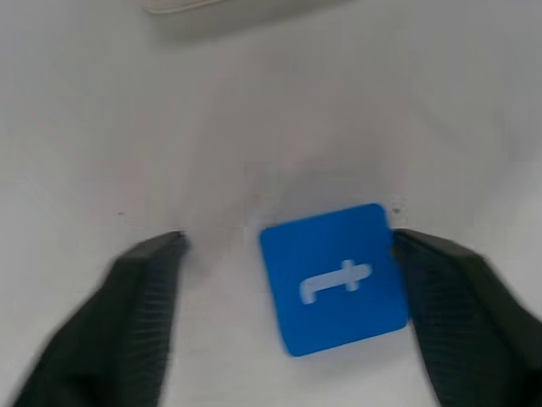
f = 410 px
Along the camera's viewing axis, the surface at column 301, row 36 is 10.7 cm out.
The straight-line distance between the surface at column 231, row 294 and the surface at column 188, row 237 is 1.8 cm.
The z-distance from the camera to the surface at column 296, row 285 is 9.5 cm.
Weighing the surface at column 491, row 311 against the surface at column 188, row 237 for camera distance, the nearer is the surface at column 491, row 311.
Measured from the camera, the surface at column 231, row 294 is 10.3 cm away.
